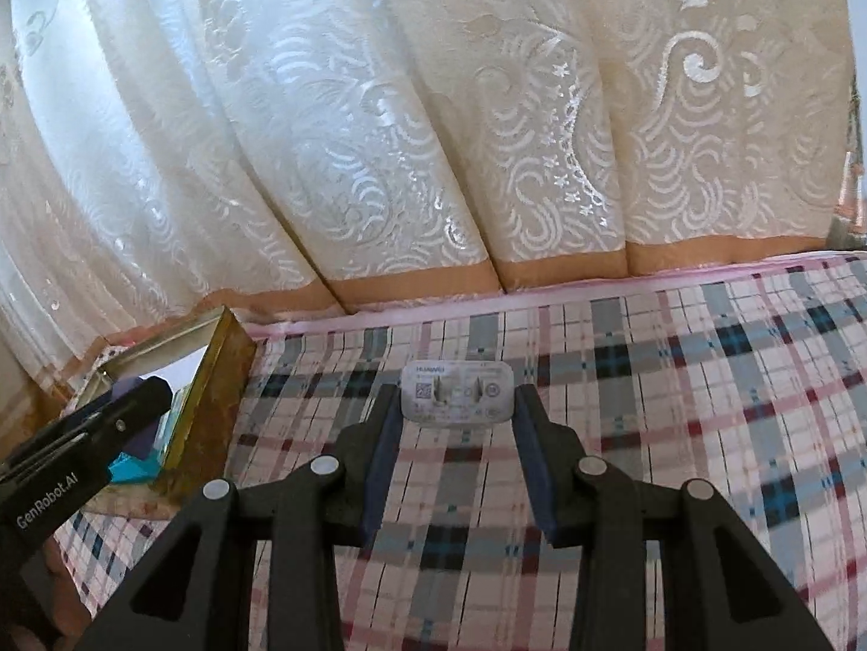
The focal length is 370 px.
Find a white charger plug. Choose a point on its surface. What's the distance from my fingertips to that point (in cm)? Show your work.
Where the fingertips would meet: at (458, 400), depth ~ 12.9 cm
White charger plug: at (458, 392), depth ~ 11.3 cm
Ahead = object depth - fingertip depth = 11.3 - 12.9 = -1.6 cm
Right of the fingertips ~ 0.0 cm
Down from the fingertips ~ -0.7 cm
Distance = sqrt(ahead**2 + right**2 + down**2) = sqrt((-1.6)**2 + 0.0**2 + (-0.7)**2) = 1.7 cm
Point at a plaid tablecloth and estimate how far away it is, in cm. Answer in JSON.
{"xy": [723, 396], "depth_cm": 16.3}
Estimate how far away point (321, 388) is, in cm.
26.1
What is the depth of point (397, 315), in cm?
29.2
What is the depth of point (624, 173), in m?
0.205
